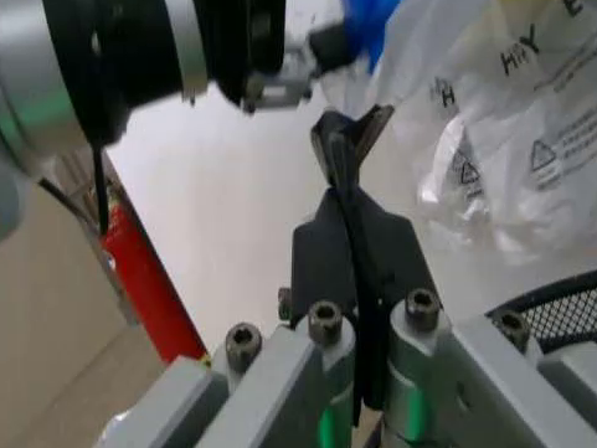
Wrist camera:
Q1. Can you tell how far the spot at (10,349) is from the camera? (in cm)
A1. 164.7 centimetres.

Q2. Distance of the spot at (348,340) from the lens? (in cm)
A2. 8.9 centimetres.

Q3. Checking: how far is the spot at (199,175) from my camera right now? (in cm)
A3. 70.2 centimetres.

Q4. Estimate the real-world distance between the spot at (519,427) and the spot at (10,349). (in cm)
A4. 202.3 centimetres.

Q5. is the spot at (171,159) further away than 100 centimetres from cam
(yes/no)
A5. No.

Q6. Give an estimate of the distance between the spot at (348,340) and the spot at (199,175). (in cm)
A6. 64.5 centimetres.

